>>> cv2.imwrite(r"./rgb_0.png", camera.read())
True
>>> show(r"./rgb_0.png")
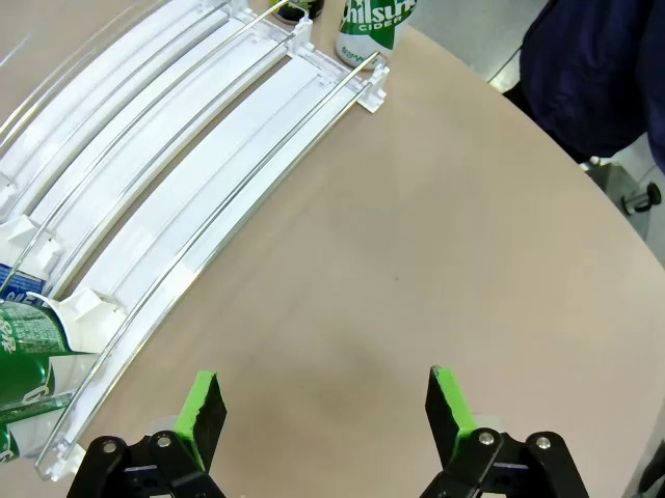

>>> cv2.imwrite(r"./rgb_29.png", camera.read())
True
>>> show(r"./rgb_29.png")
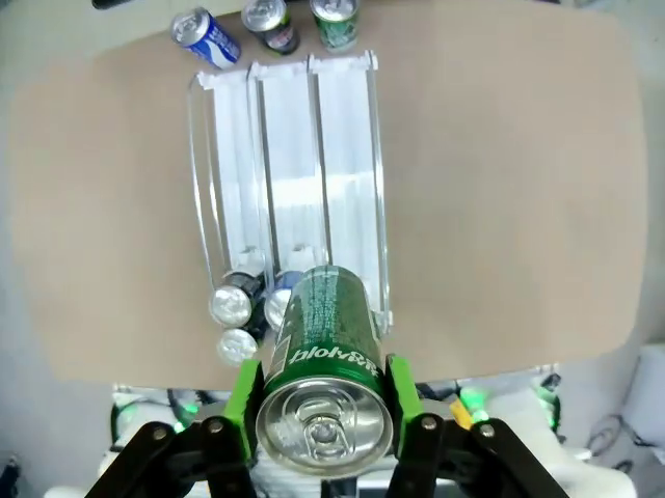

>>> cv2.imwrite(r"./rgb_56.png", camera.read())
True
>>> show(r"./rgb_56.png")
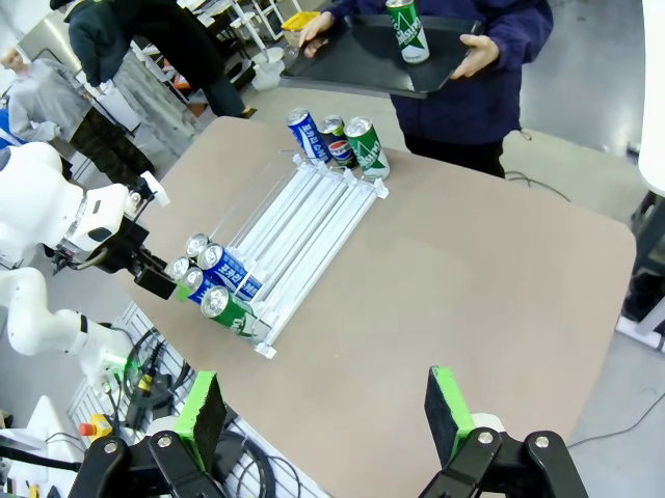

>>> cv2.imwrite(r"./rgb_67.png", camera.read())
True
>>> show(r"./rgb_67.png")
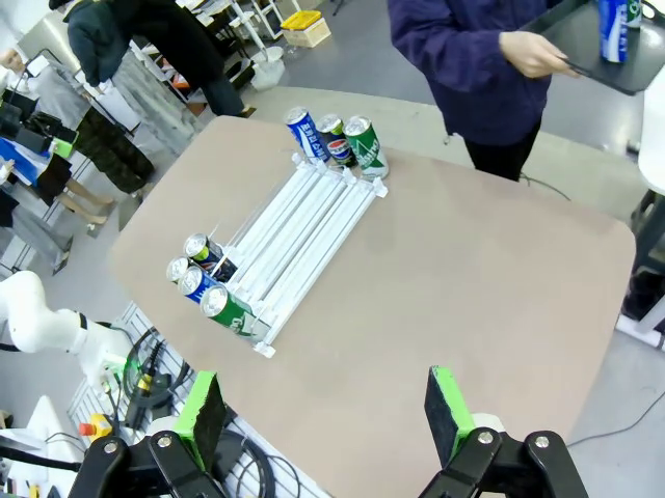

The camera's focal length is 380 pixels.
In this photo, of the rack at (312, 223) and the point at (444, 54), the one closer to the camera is the point at (444, 54).
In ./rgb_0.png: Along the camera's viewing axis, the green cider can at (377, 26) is 25 cm out.
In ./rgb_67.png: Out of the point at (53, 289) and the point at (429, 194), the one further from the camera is the point at (53, 289).
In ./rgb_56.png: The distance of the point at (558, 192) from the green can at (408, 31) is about 134 cm.
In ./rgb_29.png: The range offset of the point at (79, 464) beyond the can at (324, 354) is 178 cm.
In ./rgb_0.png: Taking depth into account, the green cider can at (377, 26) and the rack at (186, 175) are 18 cm apart.
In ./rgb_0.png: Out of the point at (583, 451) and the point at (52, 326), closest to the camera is the point at (52, 326).
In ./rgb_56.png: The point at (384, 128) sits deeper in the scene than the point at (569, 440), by 105 cm.
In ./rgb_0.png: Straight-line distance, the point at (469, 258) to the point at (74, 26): 44 cm.
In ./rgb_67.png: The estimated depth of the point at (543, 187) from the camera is 156 cm.
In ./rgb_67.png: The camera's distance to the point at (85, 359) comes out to 85 cm.
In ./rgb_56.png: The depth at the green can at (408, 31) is 55 cm.
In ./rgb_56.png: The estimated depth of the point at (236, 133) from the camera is 103 cm.
